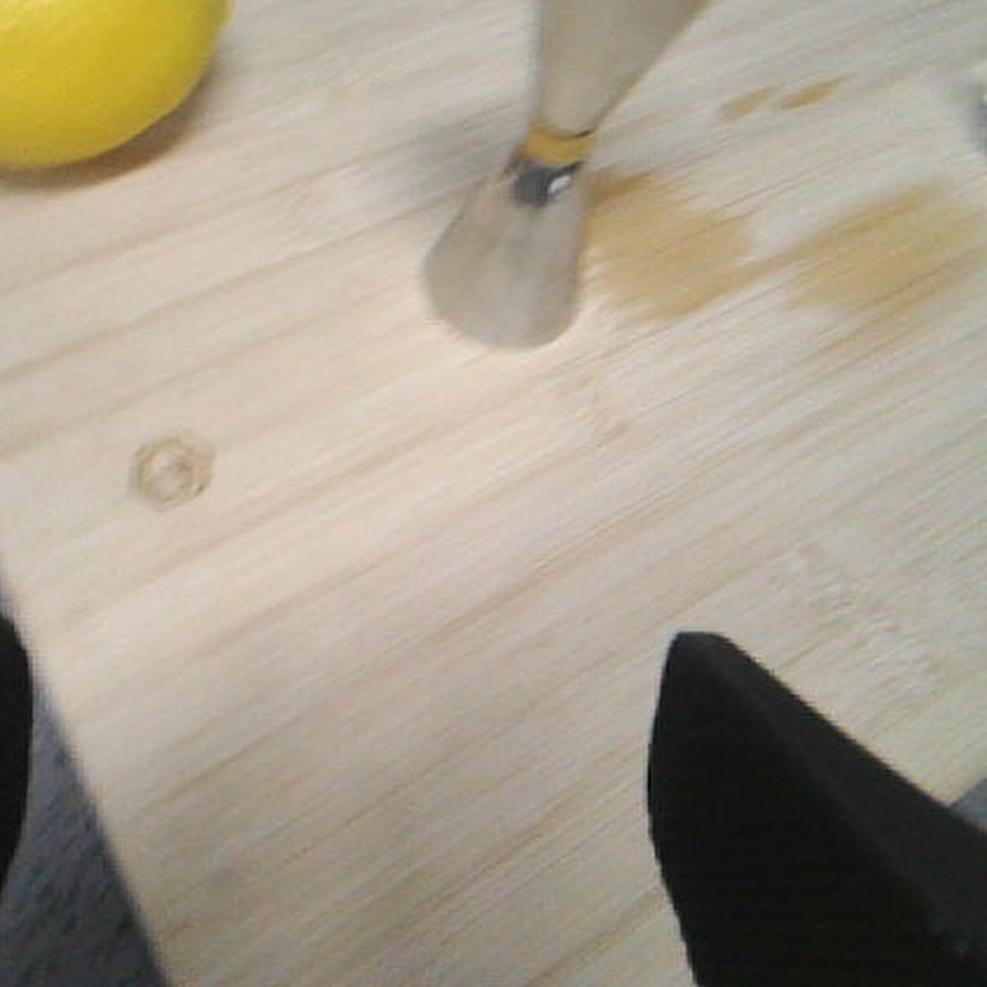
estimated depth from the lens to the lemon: 248mm
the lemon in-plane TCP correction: 65mm left, 59mm up
